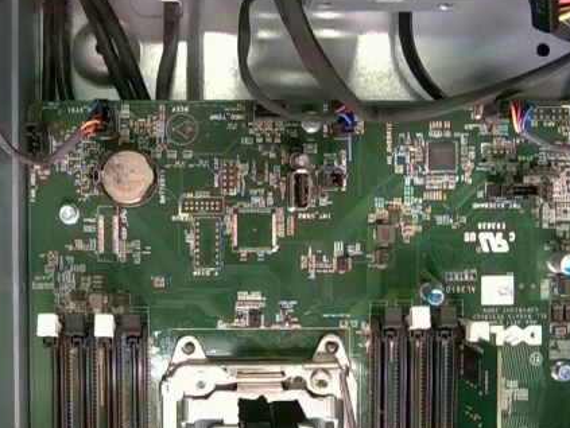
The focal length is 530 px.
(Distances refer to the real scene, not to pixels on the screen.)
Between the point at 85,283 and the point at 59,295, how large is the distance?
0.011 m

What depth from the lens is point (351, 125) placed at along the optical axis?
0.194 meters

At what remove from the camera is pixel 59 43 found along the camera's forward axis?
21.2 cm

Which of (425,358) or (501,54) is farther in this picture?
(501,54)

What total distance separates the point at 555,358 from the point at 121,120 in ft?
0.642

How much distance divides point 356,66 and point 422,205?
63 mm

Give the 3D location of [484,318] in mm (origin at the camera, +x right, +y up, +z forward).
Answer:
(78, -41, 217)

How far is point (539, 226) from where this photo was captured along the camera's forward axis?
21.9 centimetres

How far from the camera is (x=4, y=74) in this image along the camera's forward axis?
183mm

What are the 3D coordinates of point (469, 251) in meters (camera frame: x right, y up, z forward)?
(0.072, -0.015, 0.217)

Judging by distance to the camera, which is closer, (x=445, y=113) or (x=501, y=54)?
(x=445, y=113)

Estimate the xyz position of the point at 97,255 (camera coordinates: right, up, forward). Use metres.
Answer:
(-0.073, -0.016, 0.202)

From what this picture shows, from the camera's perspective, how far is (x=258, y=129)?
20.8 cm

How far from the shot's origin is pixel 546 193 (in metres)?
0.218

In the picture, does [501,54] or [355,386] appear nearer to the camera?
[355,386]

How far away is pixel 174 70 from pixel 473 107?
12.1 cm

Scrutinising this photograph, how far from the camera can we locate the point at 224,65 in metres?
0.220

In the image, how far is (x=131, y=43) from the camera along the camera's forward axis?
8.60 inches

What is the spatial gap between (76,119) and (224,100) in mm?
58

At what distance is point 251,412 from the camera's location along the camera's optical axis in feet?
0.471

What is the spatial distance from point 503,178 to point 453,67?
5.1cm
